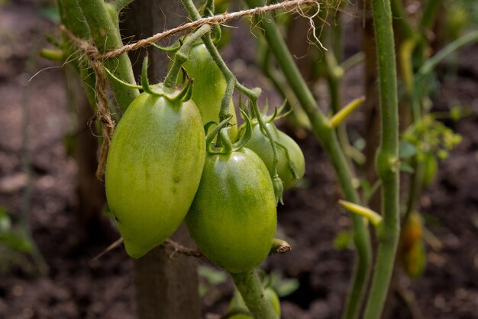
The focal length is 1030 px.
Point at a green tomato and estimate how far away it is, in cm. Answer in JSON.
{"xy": [154, 169], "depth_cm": 50.5}
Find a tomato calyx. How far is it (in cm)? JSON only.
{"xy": [165, 89], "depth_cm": 51.4}
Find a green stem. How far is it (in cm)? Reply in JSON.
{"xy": [183, 56], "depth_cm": 50.5}
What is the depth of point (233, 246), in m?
0.536
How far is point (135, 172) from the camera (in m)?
0.506
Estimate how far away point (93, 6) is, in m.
0.526
